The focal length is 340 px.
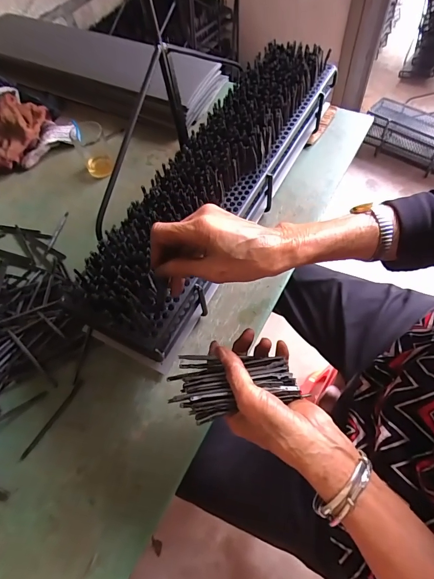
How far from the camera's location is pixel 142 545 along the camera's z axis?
370 millimetres

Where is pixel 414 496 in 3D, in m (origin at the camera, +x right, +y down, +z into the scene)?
(0.187, 0.195, 0.320)

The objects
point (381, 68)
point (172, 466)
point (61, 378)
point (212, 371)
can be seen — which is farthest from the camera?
point (381, 68)

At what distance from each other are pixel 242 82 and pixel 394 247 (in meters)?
0.385

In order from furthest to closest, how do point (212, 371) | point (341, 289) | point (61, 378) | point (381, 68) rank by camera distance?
point (381, 68), point (341, 289), point (61, 378), point (212, 371)

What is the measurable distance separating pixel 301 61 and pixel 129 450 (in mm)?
652

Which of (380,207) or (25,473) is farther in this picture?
(25,473)

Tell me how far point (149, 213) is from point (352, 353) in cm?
36.2

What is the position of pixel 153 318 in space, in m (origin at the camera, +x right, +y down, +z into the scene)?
(-0.074, 0.033, 0.405)

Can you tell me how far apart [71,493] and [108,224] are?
0.395m

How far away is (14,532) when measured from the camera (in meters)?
0.391

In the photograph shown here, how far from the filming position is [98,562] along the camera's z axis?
14.43 inches

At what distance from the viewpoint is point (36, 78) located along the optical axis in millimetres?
781

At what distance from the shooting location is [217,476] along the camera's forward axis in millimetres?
491

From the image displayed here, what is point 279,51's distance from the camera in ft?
1.945

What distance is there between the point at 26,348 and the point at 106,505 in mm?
227

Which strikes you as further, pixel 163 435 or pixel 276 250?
pixel 163 435

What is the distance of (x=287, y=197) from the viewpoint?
1.906ft

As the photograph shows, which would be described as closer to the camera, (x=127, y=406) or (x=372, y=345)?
(x=127, y=406)

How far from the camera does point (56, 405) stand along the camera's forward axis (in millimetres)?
451

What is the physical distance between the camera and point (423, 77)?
1.888 metres

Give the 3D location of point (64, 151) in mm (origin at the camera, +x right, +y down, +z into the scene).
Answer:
(-298, -270, 673)

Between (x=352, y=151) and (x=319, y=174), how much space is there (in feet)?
0.344
